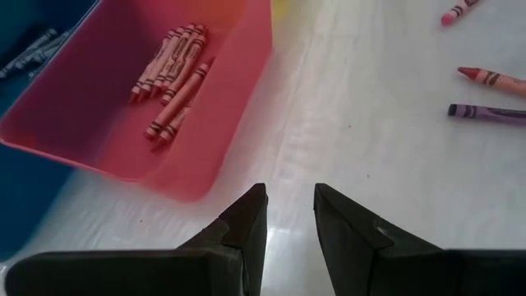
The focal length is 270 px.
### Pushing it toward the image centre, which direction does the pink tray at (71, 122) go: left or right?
right

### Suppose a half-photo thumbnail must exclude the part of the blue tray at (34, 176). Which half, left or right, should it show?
right

